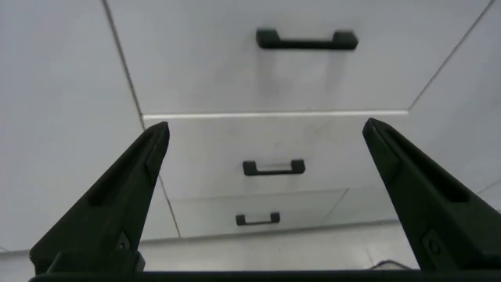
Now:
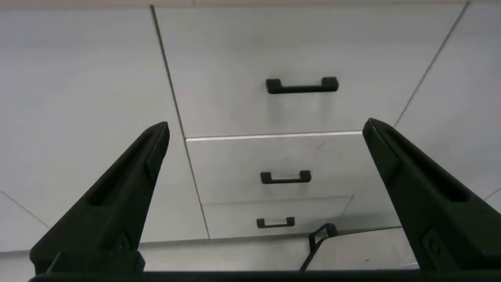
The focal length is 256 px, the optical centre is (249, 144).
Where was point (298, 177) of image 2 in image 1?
[289, 168]
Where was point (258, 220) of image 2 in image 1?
[238, 217]
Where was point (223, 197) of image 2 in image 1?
[197, 192]
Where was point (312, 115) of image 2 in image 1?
[315, 87]
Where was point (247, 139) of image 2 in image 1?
[229, 118]
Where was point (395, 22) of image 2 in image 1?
out of view
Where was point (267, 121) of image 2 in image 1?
[255, 92]
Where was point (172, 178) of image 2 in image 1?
hidden
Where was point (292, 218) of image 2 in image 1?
[277, 214]
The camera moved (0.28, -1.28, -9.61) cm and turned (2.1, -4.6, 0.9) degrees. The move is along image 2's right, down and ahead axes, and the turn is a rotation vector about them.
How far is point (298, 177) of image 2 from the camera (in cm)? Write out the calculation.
In image 1: (289, 168)
Lens distortion: small
Corrected for the turn = (289, 168) rotated by (-2.1, 4.6, -0.9) degrees = (311, 177)
Parallax in x = 311 − 298 = 13 px
Pixels from centre = 311 − 249 = 62 px
Depth = (focal length × move right − pixels from centre × move ahead) / parallax = (256 × 0.28 − 62 × (-9.61)) / 13 = (71.68 − (-595.82)) / 13 = 667.5 / 13 = 51.3 cm
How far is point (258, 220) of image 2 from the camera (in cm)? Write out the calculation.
In image 1: (238, 217)
Lens distortion: small
Corrected for the turn = (238, 217) rotated by (-2.1, 4.6, -0.9) degrees = (260, 227)
Parallax in y = 227 − 220 = 7 px, too small to triangulate
Estimated depth ≈ 63.9 cm
